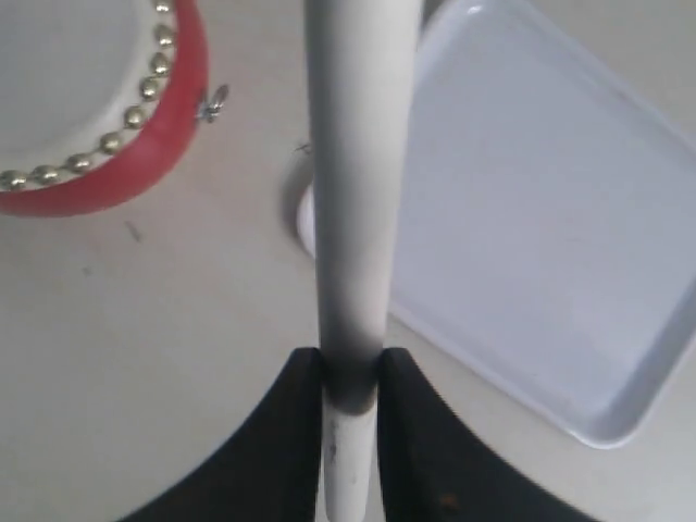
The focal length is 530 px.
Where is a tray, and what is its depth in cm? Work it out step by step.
Position in the image: (545, 269)
Edge pixels: (532, 408), (573, 43)
Size in pixels = sqrt((573 - 532)^2 + (408 - 43)^2) = 367 px
Real size: about 22.6 cm
Depth = focal length * real size / size in pixels = 530 * 22.6 / 367 = 32.6 cm
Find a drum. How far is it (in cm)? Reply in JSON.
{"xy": [104, 76], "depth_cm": 20.3}
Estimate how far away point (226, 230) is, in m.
0.31
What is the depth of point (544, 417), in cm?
33.4
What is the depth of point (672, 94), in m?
0.35
